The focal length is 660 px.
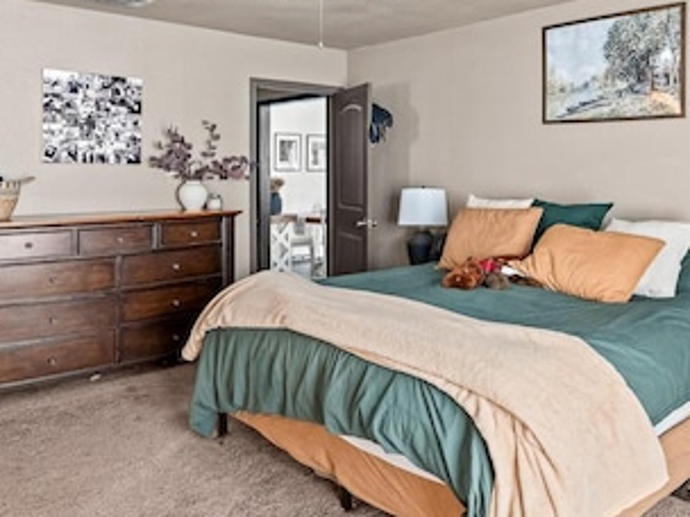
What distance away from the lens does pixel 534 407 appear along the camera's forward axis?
6.06 feet

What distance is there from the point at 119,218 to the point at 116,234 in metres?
0.10

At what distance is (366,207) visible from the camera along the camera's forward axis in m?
5.05

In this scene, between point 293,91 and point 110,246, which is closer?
point 110,246

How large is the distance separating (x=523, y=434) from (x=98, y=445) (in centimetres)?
232

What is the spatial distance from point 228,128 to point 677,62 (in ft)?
10.6

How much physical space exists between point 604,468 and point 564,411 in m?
0.21

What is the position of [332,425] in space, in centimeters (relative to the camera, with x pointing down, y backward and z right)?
(58, -245, -3)

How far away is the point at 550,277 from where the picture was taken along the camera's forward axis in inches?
125

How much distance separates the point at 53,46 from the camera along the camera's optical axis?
14.4 feet

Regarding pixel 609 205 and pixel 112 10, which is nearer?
pixel 609 205

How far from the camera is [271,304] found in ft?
9.49

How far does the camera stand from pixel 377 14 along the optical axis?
431 cm

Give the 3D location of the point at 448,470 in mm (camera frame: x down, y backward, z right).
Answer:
(610, -1997, 313)

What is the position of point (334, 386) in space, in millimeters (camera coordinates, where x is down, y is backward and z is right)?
(440, -2433, -20)

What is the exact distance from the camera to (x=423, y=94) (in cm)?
496

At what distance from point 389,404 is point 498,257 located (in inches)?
66.2

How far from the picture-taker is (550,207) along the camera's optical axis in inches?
151

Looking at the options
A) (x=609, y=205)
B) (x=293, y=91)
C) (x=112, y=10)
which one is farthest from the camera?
(x=293, y=91)

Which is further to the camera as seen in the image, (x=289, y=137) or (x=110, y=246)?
(x=289, y=137)

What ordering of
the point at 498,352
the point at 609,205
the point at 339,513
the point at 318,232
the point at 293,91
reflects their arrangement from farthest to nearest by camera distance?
the point at 318,232, the point at 293,91, the point at 609,205, the point at 339,513, the point at 498,352

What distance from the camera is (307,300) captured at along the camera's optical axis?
279cm

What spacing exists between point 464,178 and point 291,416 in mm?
2545
